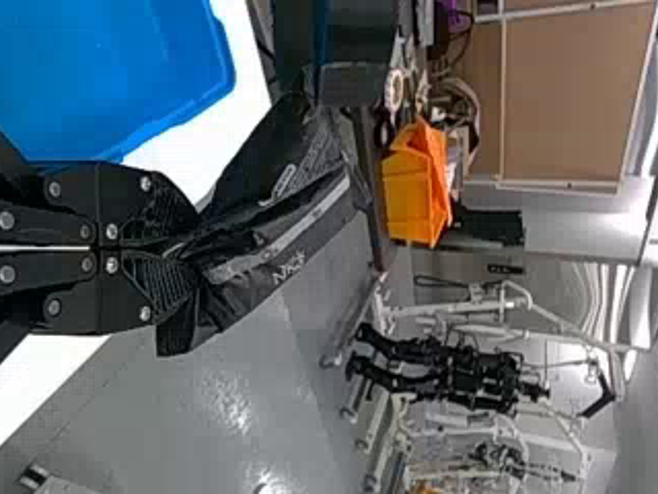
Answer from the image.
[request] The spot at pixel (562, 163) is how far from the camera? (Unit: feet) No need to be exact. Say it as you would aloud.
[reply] Eleven feet
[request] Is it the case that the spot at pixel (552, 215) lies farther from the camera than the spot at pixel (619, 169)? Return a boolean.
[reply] True
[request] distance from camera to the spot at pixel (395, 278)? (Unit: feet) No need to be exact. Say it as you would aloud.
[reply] Fourteen feet
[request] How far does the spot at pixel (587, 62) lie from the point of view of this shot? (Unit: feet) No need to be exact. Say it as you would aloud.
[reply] Ten feet
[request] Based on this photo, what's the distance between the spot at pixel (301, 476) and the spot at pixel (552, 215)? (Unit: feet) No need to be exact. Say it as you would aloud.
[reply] Twelve feet
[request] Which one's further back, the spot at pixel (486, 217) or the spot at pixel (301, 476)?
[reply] The spot at pixel (486, 217)
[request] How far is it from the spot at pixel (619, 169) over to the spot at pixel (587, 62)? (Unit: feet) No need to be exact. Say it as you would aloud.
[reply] Three feet
